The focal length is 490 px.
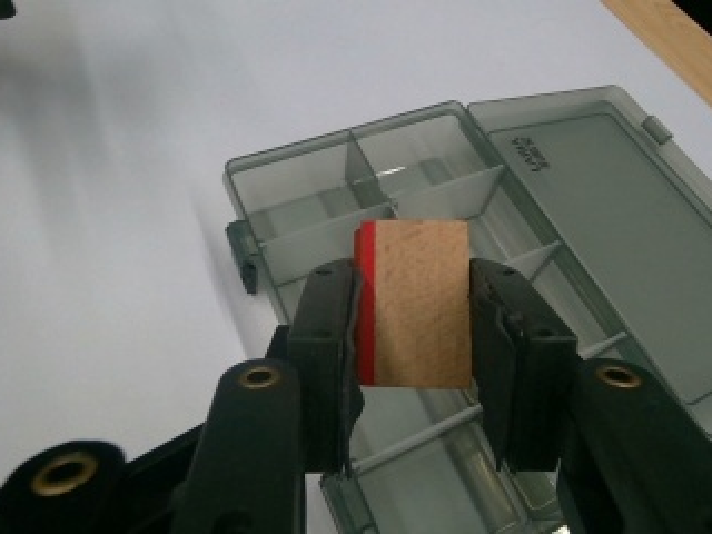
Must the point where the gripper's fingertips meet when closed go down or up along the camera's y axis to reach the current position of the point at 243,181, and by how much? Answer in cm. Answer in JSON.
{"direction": "up", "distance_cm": 4.8}

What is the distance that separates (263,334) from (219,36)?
0.218 m

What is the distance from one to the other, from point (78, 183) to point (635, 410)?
0.283 m

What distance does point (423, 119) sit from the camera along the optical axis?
0.253 meters

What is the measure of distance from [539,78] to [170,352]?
0.298m

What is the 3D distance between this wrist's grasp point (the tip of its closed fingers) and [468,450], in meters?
0.130

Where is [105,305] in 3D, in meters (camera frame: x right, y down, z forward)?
(-0.118, 0.018, 0.232)

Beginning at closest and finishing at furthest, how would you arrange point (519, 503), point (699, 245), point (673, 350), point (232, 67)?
point (519, 503), point (673, 350), point (699, 245), point (232, 67)

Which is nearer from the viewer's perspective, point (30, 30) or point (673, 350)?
point (673, 350)

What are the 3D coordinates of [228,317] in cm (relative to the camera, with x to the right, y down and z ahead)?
(-6.1, 2.4, 23.5)

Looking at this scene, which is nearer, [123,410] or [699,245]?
[123,410]

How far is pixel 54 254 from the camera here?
0.799ft

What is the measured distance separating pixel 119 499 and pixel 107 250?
216 millimetres

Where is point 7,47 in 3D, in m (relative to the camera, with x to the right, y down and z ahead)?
(-0.218, -0.138, 0.308)

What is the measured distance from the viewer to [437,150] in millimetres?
281

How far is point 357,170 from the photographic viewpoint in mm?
249

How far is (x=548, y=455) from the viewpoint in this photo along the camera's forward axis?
0.240 feet

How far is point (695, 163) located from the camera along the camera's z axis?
0.307 meters

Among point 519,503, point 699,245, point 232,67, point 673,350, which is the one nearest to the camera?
point 519,503

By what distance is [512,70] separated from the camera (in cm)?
33.9

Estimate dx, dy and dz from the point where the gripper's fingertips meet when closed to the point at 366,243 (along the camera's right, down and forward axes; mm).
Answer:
(-10, -11, -25)

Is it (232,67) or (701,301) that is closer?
(701,301)

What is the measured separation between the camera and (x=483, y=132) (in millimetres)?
248

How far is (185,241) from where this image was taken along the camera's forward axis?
25.2 centimetres

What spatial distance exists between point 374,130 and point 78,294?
6.50 inches

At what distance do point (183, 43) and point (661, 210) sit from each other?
0.320m

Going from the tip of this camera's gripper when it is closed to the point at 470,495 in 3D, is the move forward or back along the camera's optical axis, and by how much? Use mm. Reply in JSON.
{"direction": "forward", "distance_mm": 91}
